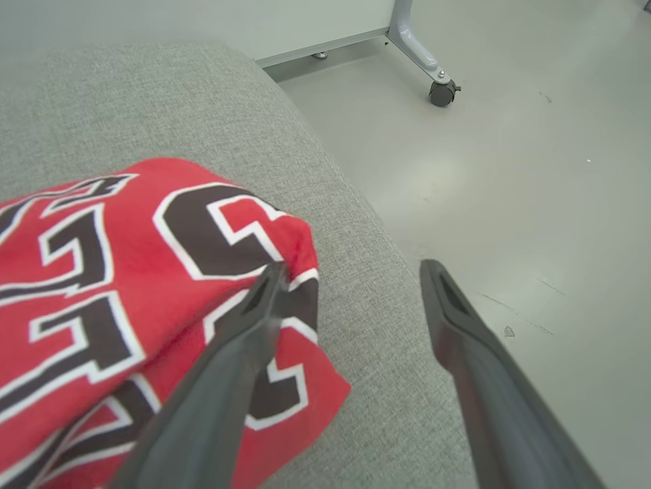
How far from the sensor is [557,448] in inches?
2.15

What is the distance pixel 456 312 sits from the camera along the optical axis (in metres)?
0.083

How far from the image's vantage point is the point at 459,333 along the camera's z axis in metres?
0.079

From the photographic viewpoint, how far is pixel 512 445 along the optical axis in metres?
0.058

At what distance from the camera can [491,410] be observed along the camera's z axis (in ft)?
0.209
